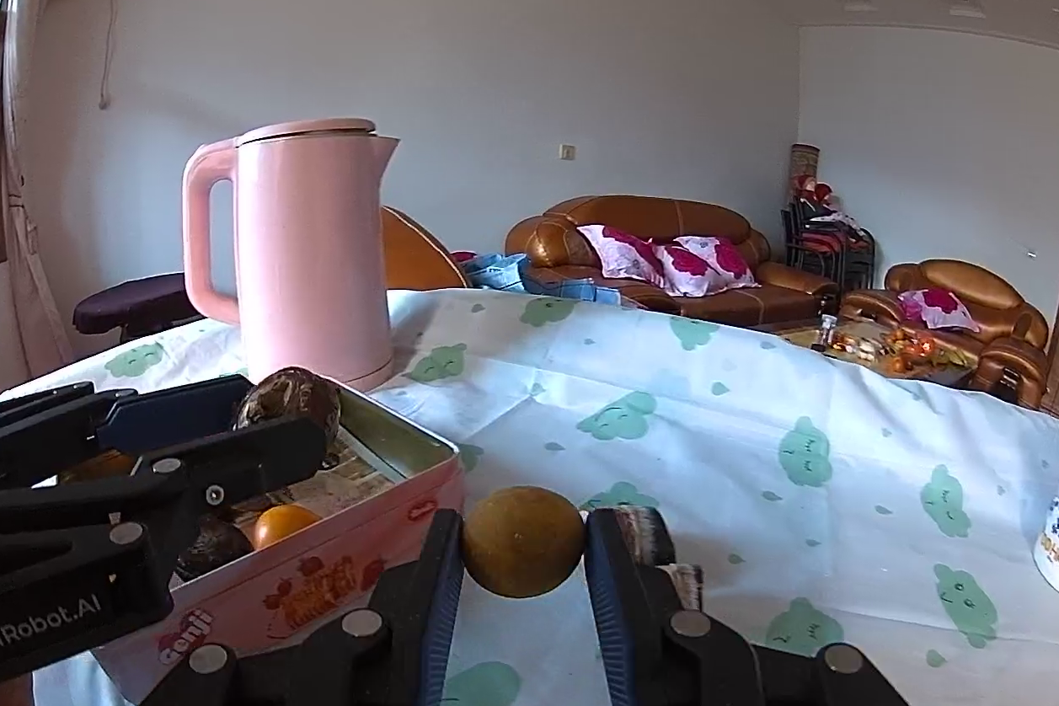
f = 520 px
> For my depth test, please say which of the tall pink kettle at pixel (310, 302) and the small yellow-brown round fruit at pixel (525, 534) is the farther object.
That would be the tall pink kettle.
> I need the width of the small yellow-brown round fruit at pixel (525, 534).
The small yellow-brown round fruit at pixel (525, 534): about 2.7 cm.
